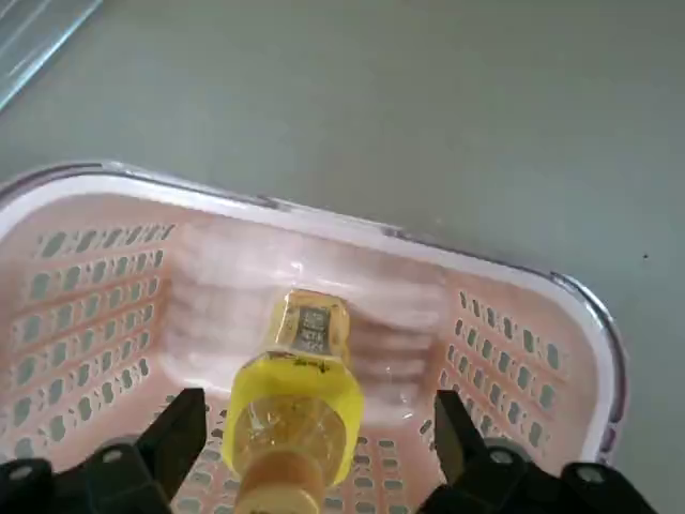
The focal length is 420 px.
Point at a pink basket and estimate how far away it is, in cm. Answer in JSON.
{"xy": [513, 353], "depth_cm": 25.2}
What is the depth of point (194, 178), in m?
0.33
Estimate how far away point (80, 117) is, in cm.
32.3
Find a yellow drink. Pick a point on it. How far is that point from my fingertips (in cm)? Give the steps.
Where the fingertips would meet: at (322, 397), depth: about 15.6 cm
Yellow drink: at (290, 411), depth: about 16.5 cm
Ahead = object depth - fingertip depth = 16.5 - 15.6 = 0.9 cm
Right of the fingertips: about -1.3 cm
Down from the fingertips: about 0.9 cm
Distance = sqrt(ahead^2 + right^2 + down^2) = sqrt(0.9^2 + (-1.3)^2 + 0.9^2) = 1.8 cm
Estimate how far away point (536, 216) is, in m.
0.35
